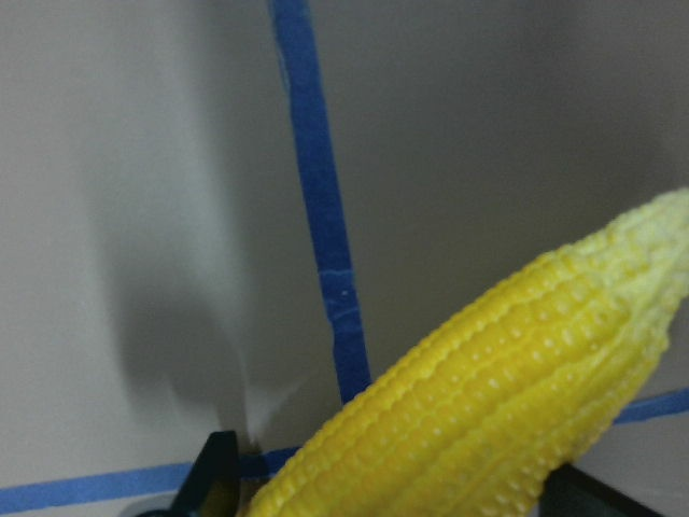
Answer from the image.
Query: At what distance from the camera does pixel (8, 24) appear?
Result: about 13.0 cm
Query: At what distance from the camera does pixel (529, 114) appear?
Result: about 14.2 cm
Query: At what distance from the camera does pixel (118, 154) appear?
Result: about 14.2 cm
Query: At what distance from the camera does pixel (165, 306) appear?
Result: about 15.7 cm
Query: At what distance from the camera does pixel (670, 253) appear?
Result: about 12.3 cm
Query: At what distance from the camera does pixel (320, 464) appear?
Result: about 12.8 cm
